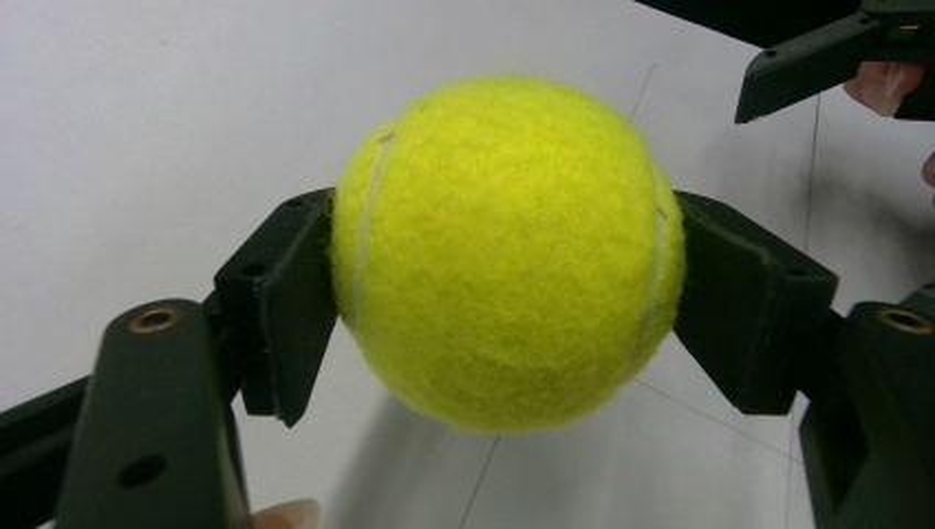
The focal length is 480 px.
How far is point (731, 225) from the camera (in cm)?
8.4
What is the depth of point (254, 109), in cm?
20.9
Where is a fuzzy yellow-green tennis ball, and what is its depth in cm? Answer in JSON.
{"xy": [508, 258], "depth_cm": 5.8}
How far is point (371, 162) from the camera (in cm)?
6.7
